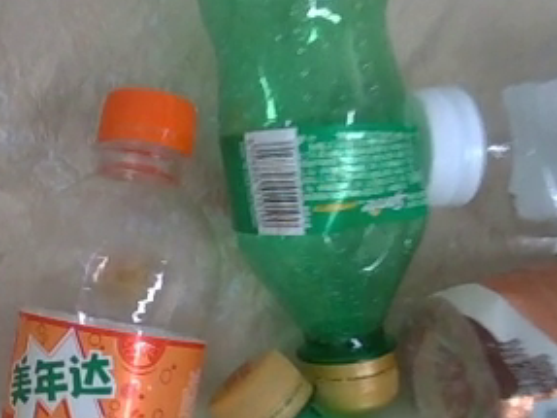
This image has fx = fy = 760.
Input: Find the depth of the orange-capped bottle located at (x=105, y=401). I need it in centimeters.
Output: 20.0 cm
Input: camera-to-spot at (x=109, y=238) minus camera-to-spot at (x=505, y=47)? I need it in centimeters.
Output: -5.8 cm
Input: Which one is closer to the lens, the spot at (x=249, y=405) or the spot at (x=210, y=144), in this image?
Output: The spot at (x=249, y=405)
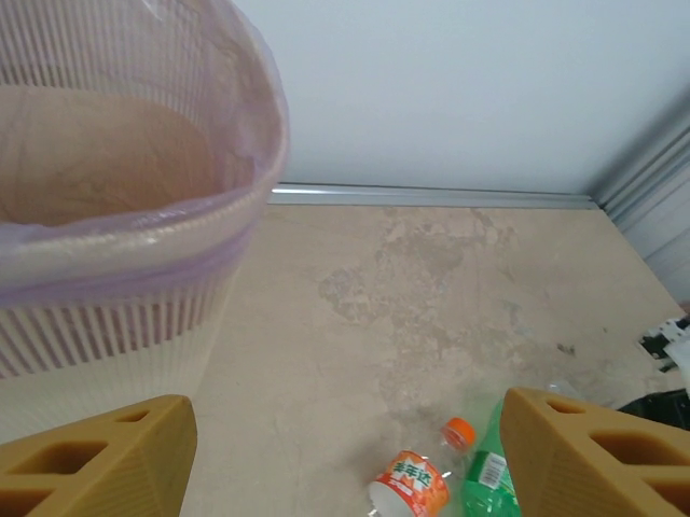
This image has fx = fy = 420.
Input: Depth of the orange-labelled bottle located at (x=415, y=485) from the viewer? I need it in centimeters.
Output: 35.3 cm
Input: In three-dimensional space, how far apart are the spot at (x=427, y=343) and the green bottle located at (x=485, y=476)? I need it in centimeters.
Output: 16.7 cm
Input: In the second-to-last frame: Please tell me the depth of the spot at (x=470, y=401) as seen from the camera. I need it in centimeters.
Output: 23.0 cm
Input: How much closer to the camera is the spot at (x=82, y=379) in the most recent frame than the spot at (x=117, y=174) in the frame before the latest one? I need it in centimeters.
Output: 5.5 cm
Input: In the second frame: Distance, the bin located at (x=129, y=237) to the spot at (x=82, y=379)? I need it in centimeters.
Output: 9.6 cm
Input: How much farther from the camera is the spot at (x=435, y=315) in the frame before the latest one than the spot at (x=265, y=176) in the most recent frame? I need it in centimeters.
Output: 7.0 cm
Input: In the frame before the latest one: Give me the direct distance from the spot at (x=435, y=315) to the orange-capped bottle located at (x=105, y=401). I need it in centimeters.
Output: 10.4 cm
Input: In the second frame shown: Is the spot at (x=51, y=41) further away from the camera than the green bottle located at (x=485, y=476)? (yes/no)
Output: No
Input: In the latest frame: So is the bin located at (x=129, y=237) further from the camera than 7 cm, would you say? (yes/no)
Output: Yes
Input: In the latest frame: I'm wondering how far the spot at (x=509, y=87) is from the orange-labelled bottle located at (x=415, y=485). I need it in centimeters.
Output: 58.7 cm
